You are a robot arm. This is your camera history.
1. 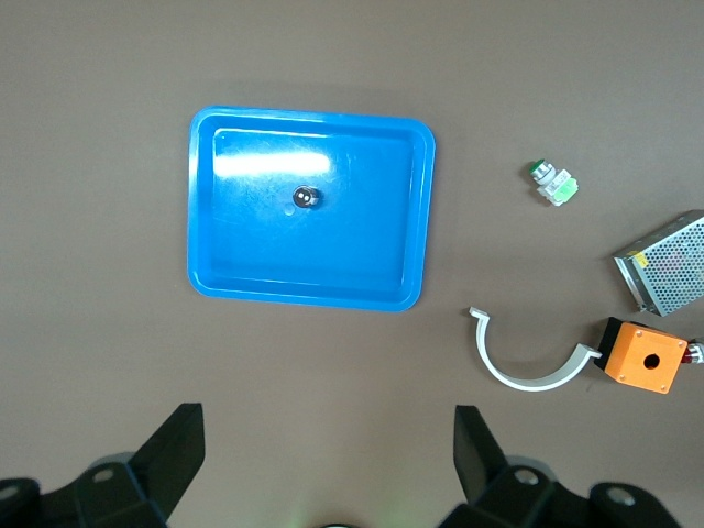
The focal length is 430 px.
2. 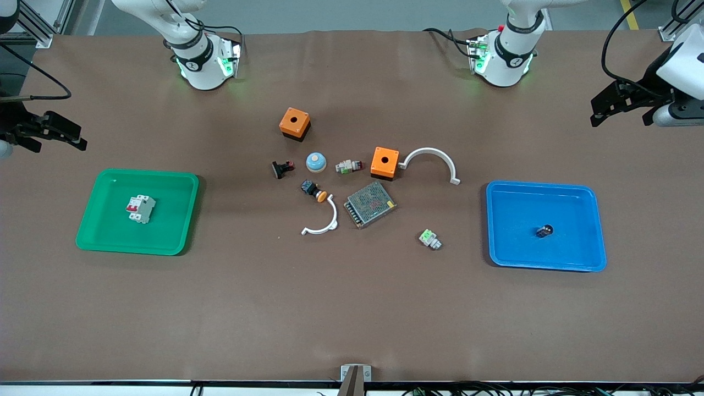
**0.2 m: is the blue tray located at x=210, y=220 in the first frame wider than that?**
Yes

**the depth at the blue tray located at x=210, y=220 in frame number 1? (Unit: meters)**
0.619 m

